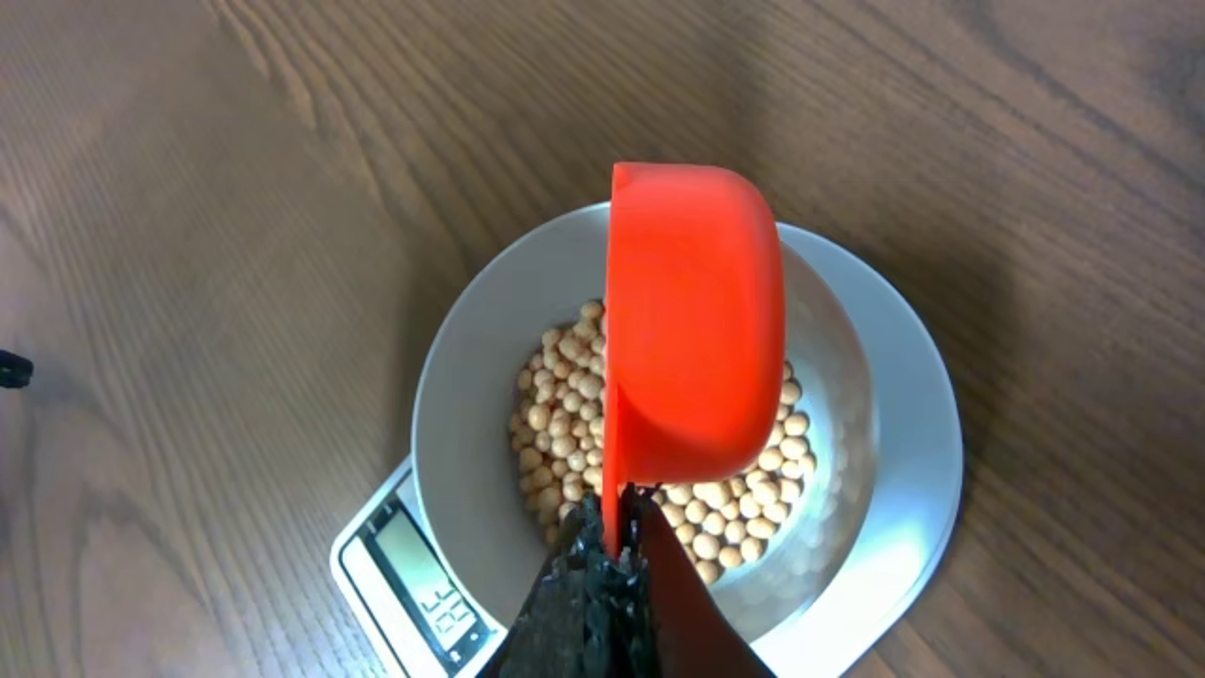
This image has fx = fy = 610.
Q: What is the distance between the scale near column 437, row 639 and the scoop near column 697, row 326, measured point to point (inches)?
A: About 7.3 in.
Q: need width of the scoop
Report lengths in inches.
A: 1.1 in wide.
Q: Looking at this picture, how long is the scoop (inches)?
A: It's about 2.1 in long.
